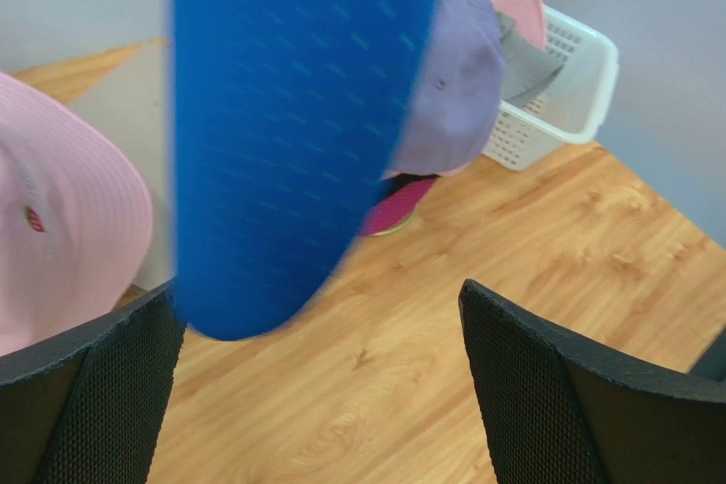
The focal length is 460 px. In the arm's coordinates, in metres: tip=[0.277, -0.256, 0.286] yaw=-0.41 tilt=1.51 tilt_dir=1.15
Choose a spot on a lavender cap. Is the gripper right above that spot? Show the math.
Lavender cap: pixel (456, 80)
Spot straight below the gripper: (267, 456)
Offset right in the picture: about 0.104 m
Offset up in the picture: about 0.211 m
Picture right, in the arm's axes = (cos(yaw), sin(yaw)) = (cos(-0.41), sin(-0.41)) = (0.917, -0.399)
Picture up, in the arm's axes = (-sin(yaw), cos(yaw)) = (0.399, 0.917)
Move = offset right * picture right + offset up * picture up = 0.104 * (0.917, -0.399) + 0.211 * (0.399, 0.917) = (0.180, 0.152) m
New position = tip + move = (0.277, -0.256) + (0.180, 0.152) = (0.457, -0.104) m
Length of the move = sqrt(0.180^2 + 0.152^2) = 0.236 m
Lined up (within 0.02 m)? 0.236 >= 0.02, so no
